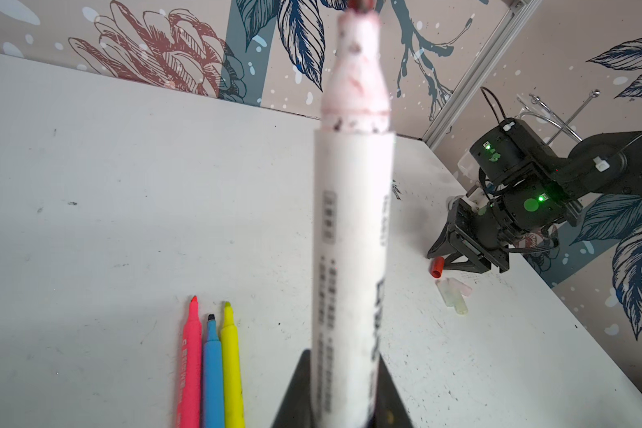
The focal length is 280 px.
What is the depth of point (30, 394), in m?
0.188
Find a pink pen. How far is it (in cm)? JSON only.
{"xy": [188, 406], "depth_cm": 20.8}
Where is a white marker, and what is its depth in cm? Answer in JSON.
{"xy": [355, 139], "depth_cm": 4.7}
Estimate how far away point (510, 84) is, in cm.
72.8
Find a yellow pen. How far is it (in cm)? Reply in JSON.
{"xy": [229, 334], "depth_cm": 25.4}
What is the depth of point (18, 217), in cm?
25.4
